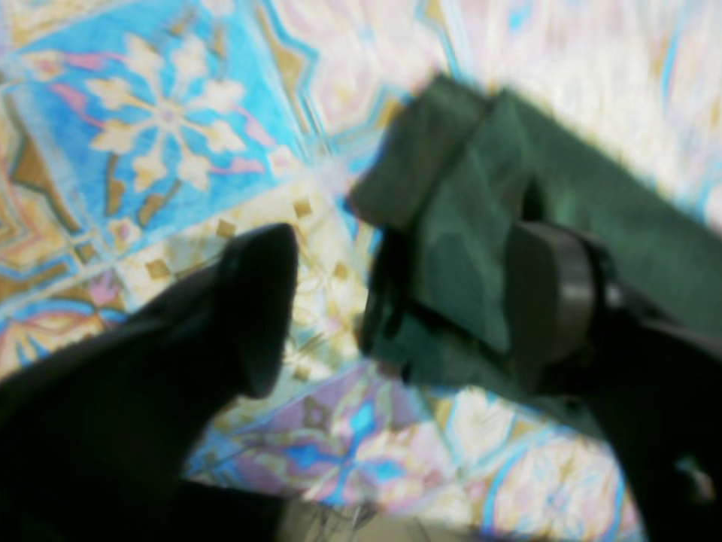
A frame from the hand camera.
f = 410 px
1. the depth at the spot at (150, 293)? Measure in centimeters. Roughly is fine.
19 centimeters
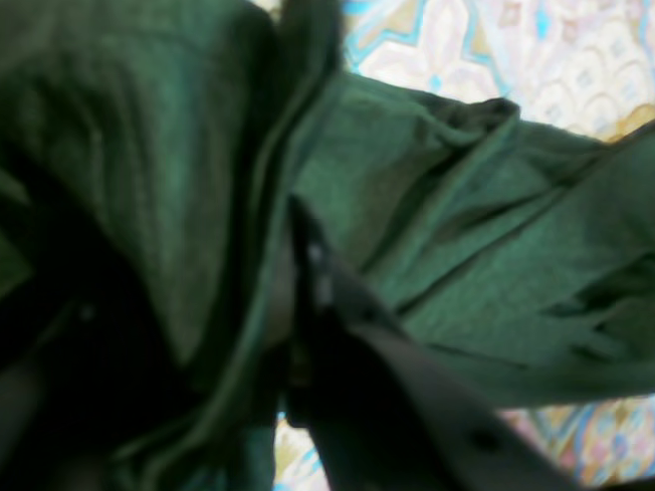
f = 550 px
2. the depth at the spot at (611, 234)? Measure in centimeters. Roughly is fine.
31 centimeters
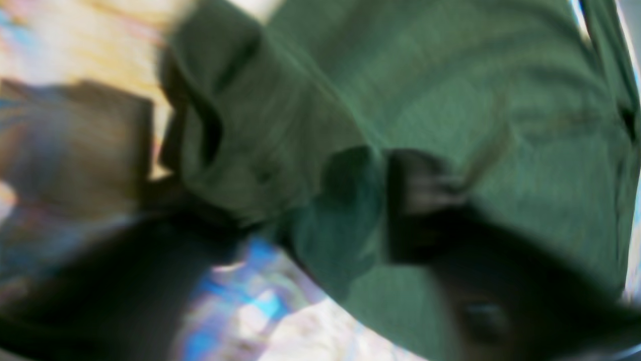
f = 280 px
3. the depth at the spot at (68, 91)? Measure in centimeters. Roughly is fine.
8 centimeters
